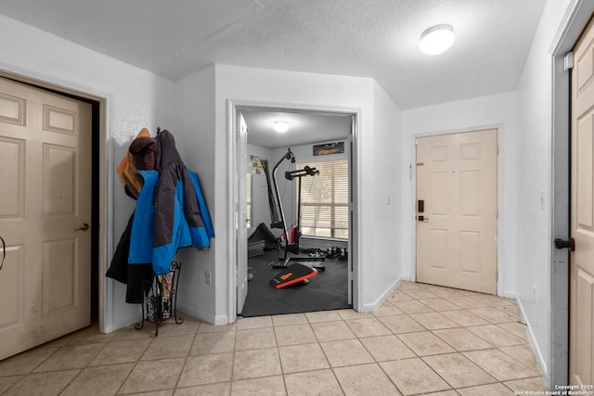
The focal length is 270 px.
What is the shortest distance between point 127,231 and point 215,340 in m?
1.11

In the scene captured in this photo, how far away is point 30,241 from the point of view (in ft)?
6.52

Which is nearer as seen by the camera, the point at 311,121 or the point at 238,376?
the point at 238,376

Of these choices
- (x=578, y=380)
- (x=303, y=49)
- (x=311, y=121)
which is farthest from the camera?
(x=311, y=121)

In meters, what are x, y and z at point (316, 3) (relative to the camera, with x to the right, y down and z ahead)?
(0.13, -1.22, 1.70)

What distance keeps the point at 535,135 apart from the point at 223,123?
2.44 metres

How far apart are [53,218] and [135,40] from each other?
1.52 meters

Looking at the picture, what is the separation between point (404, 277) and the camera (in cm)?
367

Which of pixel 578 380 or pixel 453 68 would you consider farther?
pixel 453 68

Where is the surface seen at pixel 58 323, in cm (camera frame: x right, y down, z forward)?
(-188, 99, 214)

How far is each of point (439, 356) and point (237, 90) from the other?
104 inches

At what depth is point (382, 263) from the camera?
301cm

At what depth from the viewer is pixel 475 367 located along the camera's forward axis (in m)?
1.78

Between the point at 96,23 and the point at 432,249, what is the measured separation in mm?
3983

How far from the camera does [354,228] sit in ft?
8.99

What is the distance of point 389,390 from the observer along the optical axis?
1.58 meters

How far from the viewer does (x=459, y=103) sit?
3.29 m

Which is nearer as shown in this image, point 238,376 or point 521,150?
point 238,376

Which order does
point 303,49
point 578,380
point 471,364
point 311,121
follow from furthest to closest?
1. point 311,121
2. point 303,49
3. point 471,364
4. point 578,380

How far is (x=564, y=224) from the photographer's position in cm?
151

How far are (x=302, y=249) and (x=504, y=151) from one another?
3.86 meters

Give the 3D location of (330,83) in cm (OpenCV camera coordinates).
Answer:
(33, -110, 262)

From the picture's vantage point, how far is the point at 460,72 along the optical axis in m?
2.60
